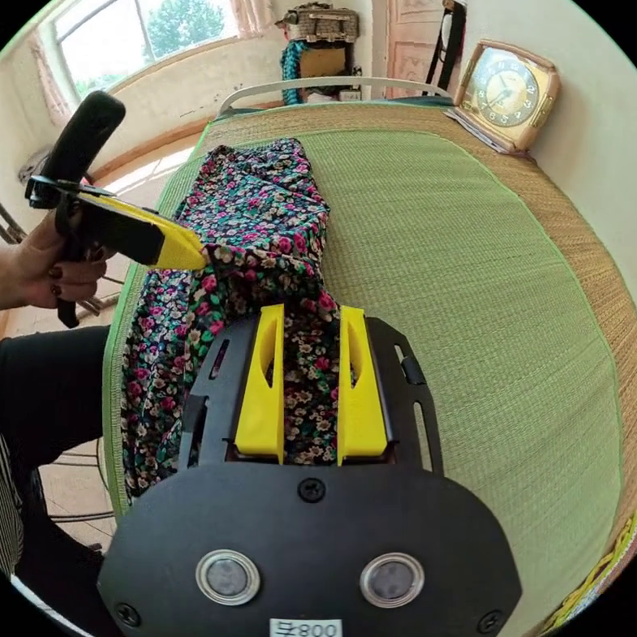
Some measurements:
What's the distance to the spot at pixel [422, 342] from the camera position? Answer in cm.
23.4 cm
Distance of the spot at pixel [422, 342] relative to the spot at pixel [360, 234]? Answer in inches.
6.6 in
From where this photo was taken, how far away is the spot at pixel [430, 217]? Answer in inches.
12.3 in
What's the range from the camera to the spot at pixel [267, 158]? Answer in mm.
345 mm
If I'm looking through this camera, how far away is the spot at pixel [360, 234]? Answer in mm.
301 mm
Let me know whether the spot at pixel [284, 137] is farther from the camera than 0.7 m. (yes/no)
no
